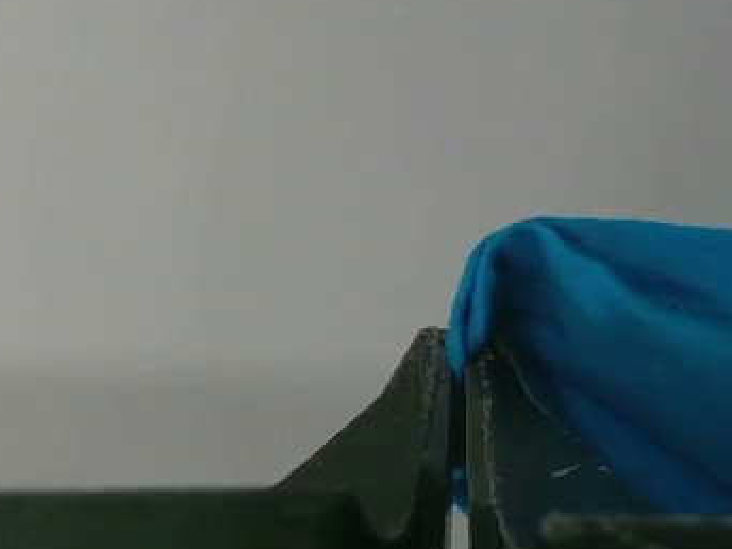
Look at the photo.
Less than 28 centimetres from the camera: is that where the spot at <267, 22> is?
no
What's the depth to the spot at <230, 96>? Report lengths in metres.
0.455 metres
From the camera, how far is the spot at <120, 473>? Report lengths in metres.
0.613 metres
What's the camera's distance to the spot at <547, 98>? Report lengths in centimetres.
46.0 centimetres
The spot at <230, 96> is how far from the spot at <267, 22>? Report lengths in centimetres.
4.6 centimetres
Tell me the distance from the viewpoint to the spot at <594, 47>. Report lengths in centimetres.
44.4 centimetres
